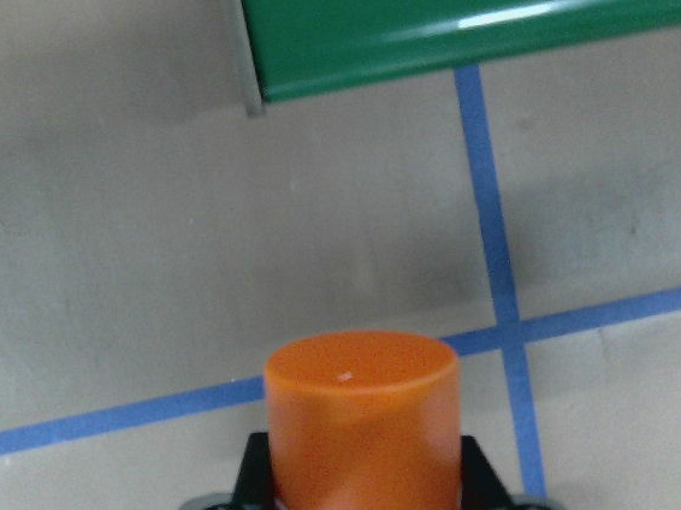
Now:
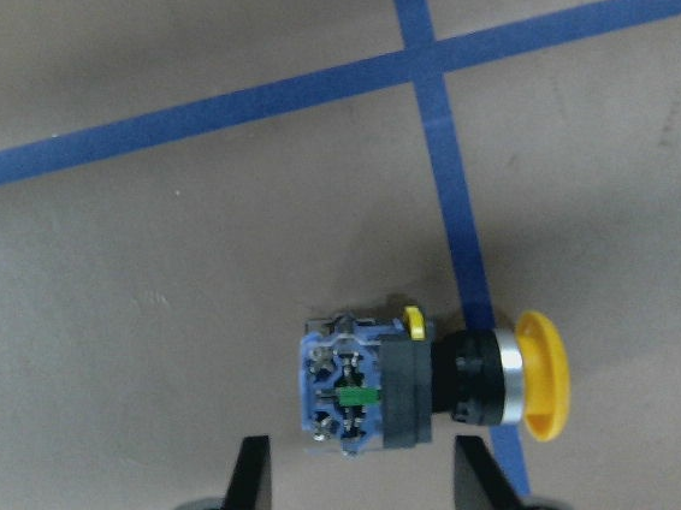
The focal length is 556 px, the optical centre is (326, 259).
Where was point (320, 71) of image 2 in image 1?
[433, 340]
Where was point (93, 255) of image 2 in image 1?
hidden
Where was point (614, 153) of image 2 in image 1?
[649, 402]
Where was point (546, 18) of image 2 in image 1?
[603, 306]
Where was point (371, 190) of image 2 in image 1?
[466, 425]
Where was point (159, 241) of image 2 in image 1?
hidden
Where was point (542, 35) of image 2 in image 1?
[599, 318]
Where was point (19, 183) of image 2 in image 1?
[204, 414]
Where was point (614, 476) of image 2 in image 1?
out of view
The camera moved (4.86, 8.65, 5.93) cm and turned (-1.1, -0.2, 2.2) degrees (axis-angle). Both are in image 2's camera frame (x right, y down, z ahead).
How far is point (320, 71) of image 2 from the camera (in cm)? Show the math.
Same point in image 1: (433, 340)
Lens distortion: small
Without the rotation = (433, 340) rotated by (1.1, 0.2, -2.2) degrees = (438, 325)
Parallax in y = 325 - 71 = 254 px
Pixels from centre = 325 - 259 = 66 px
Depth = (focal length * move down - pixels from centre * move ahead) / parallax = (556 * 8.65 - 66 * 5.93) / 254 = (4809.4 - 391.38) / 254 = 4418.02 / 254 = 17.4 cm
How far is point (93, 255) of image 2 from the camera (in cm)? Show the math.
Same point in image 1: hidden, so can't triangulate
Estimated depth ≈ 17.9 cm
